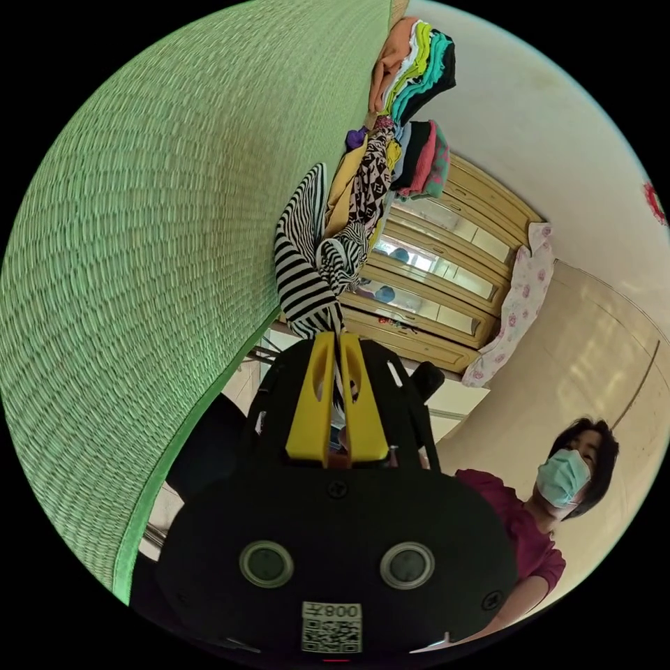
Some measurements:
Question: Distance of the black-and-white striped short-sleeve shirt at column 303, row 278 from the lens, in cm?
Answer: 15.5 cm

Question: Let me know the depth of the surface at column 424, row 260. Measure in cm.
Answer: 112.9 cm

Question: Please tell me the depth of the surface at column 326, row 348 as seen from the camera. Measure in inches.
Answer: 4.4 in

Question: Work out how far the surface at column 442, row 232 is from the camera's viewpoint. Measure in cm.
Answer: 100.2 cm

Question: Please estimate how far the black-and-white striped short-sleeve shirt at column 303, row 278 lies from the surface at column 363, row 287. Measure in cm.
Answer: 118.3 cm

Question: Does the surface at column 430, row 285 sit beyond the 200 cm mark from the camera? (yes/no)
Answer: No

